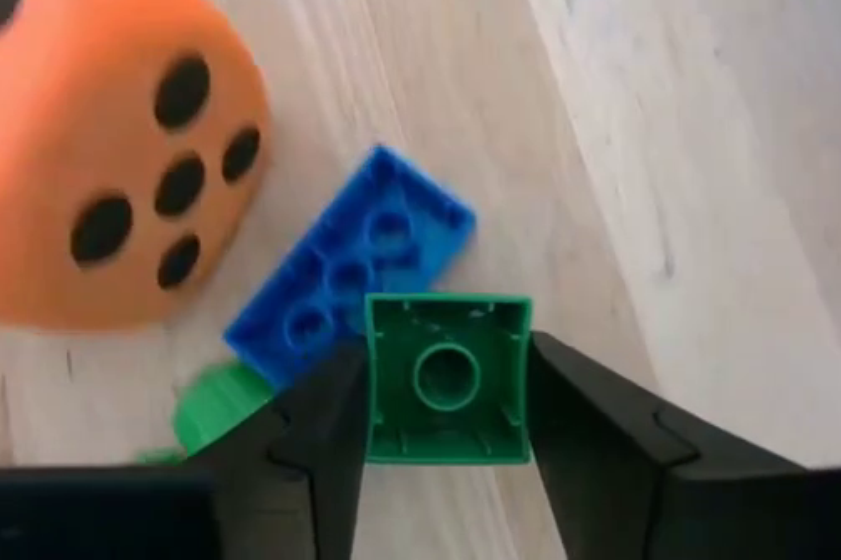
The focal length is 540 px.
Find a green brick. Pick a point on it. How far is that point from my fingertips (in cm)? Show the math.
Where the fingertips would meet: pixel (442, 353), depth ≈ 10.9 cm
Green brick: pixel (448, 340), depth ≈ 10.2 cm
Ahead = object depth − fingertip depth = 10.2 − 10.9 = -0.7 cm
Right of the fingertips ≈ 0.1 cm
Down from the fingertips ≈ -0.4 cm
Total distance = √(ahead² + right² + down²) = √((-0.7)² + 0.1² + (-0.4)²) = 0.8 cm
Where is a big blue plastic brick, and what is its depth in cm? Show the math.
Pixel: (390, 233)
Edge pixels: (269, 380), (432, 181)
Span in the image = √((432 − 269)² + (380 − 181)²) = 257 px
Real span ≈ 6.4 cm
Distance = focal length × real span / span in the image = 540 × 6.4 / 257 = 13.4 cm
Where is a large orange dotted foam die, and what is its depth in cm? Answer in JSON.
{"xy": [62, 114], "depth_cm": 9.2}
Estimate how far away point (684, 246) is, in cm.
14.5
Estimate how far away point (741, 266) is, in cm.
14.2
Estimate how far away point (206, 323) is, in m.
0.161
